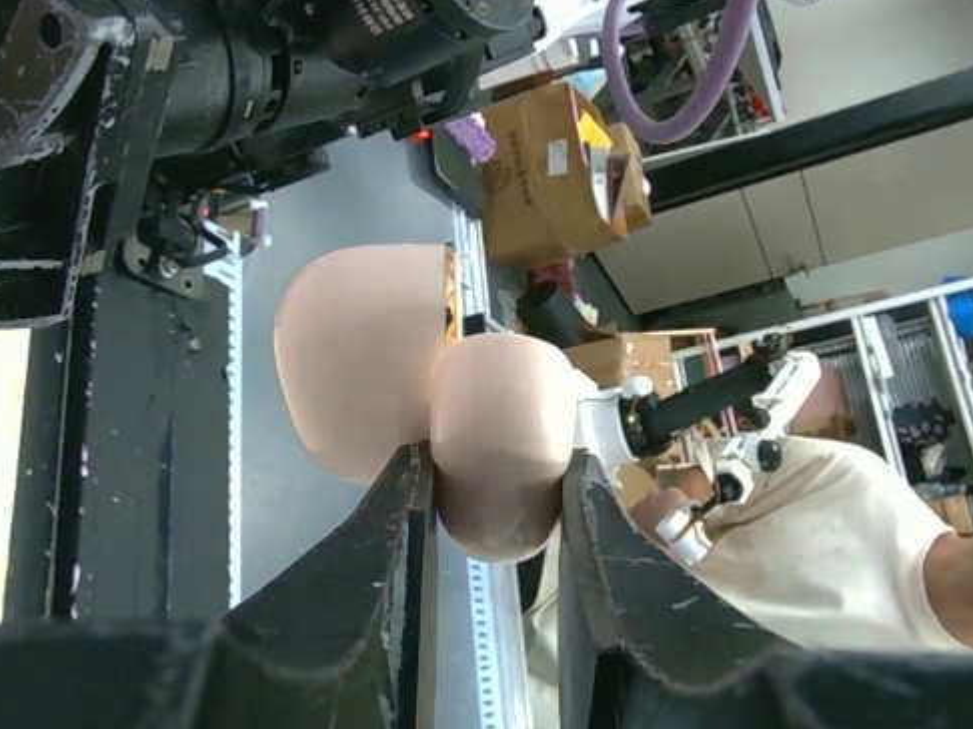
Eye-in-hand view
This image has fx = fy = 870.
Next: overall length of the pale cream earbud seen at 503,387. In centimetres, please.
It's 3.5 centimetres long.
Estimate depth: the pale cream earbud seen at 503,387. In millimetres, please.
121 millimetres from the camera.
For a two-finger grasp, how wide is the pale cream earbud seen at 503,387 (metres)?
0.020 metres or so.
